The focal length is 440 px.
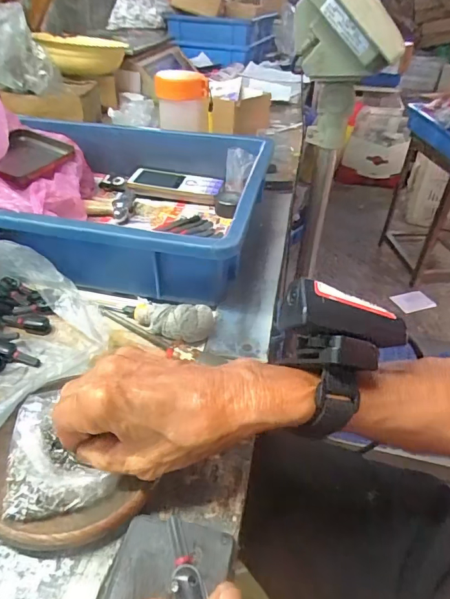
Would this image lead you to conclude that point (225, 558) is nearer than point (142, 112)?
Yes

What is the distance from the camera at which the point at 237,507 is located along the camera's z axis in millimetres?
264

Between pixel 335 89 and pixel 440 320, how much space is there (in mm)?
1000

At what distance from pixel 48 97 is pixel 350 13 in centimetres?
50.3

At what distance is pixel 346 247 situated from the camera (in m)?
1.830

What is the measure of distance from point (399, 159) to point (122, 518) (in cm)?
229.7

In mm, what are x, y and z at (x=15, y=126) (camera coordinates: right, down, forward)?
(-265, -218, 559)

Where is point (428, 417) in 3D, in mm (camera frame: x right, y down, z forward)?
(121, 70, 262)

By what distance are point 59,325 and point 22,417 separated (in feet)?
0.435

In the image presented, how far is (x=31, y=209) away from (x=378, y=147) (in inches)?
80.86

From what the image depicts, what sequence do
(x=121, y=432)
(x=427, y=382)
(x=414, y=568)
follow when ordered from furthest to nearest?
(x=414, y=568), (x=427, y=382), (x=121, y=432)

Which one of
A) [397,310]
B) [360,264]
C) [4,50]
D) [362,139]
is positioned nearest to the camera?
[4,50]

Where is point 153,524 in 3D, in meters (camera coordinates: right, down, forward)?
(-0.039, 0.122, 0.240)

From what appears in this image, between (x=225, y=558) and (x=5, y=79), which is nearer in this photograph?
(x=225, y=558)

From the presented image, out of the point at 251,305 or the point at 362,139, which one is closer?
the point at 251,305

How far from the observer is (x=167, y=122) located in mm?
664

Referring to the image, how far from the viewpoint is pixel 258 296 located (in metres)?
0.416

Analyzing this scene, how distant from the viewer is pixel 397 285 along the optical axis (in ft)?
5.363

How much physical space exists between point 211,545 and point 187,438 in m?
0.062

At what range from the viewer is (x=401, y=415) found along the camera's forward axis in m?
0.259

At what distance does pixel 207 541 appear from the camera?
23.5 cm

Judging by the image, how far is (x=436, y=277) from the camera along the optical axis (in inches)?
62.40

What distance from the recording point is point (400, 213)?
2085 mm
